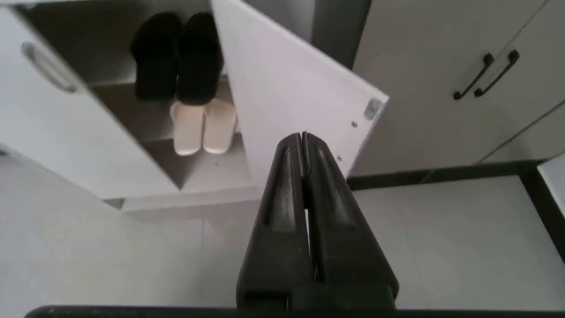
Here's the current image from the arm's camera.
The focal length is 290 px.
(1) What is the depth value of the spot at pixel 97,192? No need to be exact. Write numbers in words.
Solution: nine hundred thirty-four millimetres
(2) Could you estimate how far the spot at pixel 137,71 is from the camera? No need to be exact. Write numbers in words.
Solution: five hundred sixty-four millimetres
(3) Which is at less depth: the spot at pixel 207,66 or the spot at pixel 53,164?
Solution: the spot at pixel 207,66
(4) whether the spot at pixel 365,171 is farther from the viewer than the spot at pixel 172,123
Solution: yes
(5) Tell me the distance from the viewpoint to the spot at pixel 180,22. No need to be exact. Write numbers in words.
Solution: six hundred eight millimetres
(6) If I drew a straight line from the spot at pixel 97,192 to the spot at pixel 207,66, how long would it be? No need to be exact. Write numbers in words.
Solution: six hundred forty-four millimetres
